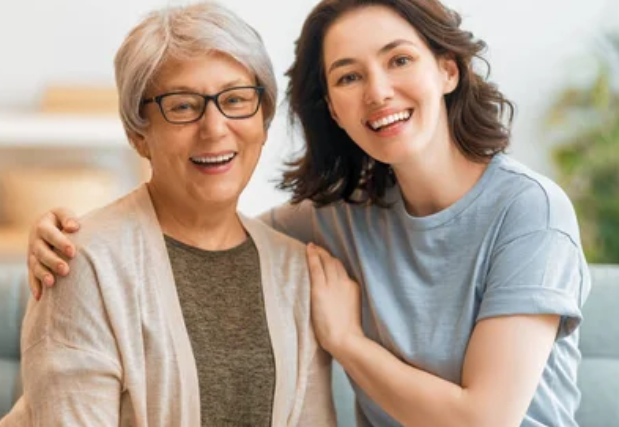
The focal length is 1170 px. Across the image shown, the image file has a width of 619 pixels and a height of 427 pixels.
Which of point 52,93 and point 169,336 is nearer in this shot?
point 169,336

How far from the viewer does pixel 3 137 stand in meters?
4.17

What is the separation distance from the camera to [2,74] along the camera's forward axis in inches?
177

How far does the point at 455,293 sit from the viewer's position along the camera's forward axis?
75.1 inches

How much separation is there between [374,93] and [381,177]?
9.7 inches

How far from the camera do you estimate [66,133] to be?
4.14 metres

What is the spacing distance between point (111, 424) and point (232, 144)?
1.54 ft

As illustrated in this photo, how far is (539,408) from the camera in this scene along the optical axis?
195 centimetres

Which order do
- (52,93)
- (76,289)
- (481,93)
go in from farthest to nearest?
(52,93), (481,93), (76,289)

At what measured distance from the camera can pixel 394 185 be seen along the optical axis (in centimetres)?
209

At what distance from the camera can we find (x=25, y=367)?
1.72 meters

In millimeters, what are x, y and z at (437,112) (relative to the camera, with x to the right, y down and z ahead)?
(209, -165, 1936)

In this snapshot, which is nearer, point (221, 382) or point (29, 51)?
point (221, 382)

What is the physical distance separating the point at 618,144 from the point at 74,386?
128 inches

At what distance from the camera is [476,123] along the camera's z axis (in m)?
2.01

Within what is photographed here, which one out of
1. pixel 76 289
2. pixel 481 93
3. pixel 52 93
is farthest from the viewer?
pixel 52 93

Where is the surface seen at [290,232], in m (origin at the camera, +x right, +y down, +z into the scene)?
(-0.03, 0.03, 2.16)

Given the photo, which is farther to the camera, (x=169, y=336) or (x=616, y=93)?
(x=616, y=93)

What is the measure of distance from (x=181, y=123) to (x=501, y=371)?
62 centimetres

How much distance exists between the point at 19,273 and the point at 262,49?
76 cm

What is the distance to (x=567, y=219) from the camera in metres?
1.90

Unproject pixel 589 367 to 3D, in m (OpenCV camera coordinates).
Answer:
(0.55, 0.30, 2.31)

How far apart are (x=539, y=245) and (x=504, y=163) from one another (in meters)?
0.20
